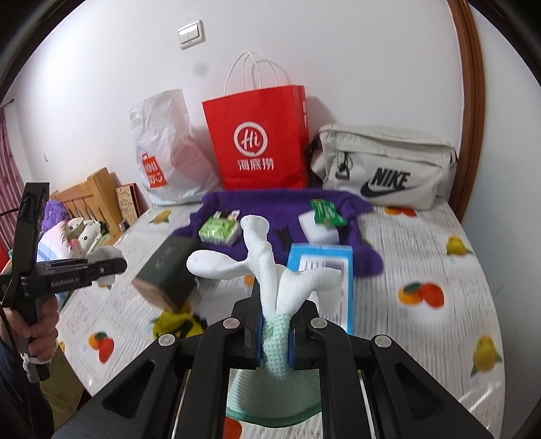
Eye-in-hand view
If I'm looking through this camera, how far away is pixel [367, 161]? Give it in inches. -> 15.7 in
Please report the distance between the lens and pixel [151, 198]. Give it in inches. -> 23.1 in
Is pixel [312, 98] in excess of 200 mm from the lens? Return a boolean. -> true
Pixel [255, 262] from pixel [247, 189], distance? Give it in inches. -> 16.3 in
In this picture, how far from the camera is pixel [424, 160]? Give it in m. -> 0.361 m
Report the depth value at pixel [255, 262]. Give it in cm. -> 11.1 cm
